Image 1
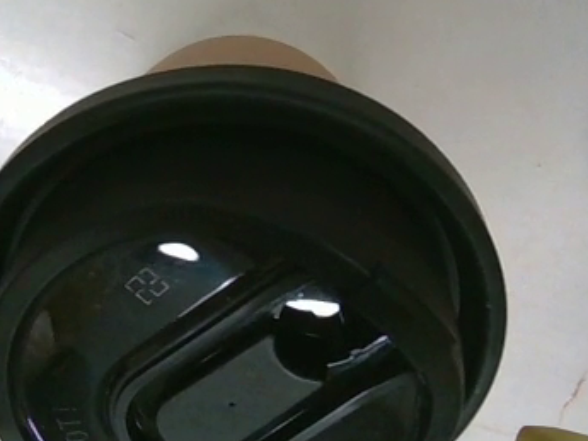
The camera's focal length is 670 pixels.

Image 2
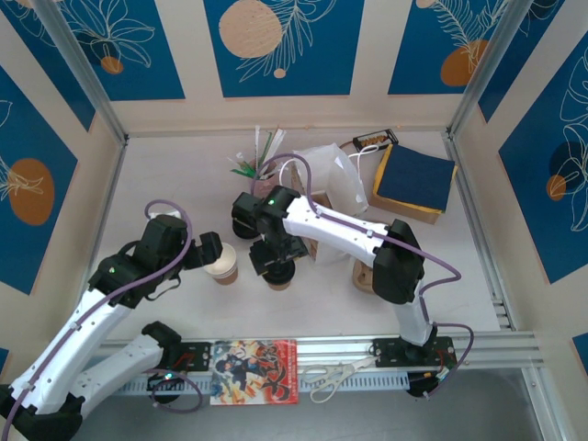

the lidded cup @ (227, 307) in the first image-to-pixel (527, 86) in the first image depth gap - 3.9 in
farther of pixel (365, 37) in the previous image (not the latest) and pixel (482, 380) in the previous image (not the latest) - pixel (365, 37) in the previous image (not the latest)
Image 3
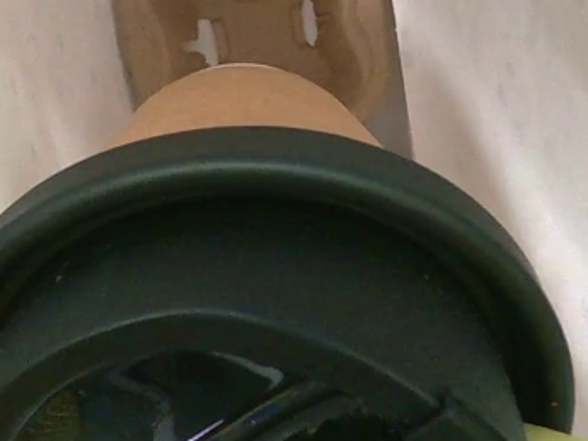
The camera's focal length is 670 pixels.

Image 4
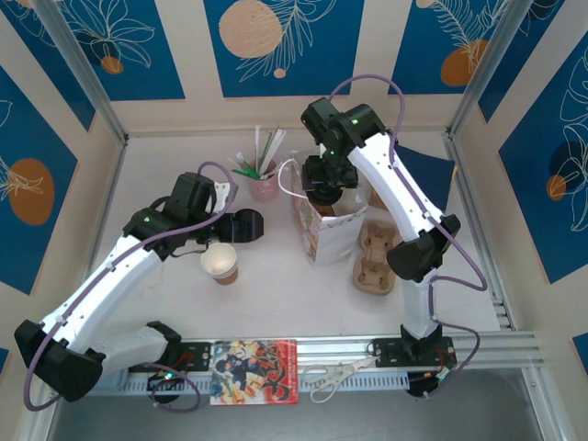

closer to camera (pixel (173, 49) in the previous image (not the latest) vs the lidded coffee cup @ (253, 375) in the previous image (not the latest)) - the lidded coffee cup @ (253, 375) in the previous image (not the latest)
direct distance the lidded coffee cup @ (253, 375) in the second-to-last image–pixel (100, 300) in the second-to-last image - 0.7 in
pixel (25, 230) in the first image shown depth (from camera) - 3.6 in
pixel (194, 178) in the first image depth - 3.2 in
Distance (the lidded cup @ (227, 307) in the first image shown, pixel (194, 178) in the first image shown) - 0.7 in
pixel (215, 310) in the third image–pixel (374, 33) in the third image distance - 9.4 in
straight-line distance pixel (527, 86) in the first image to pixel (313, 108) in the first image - 4.7 in
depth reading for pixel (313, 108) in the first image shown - 3.4 in
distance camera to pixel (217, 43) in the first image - 6.9 in
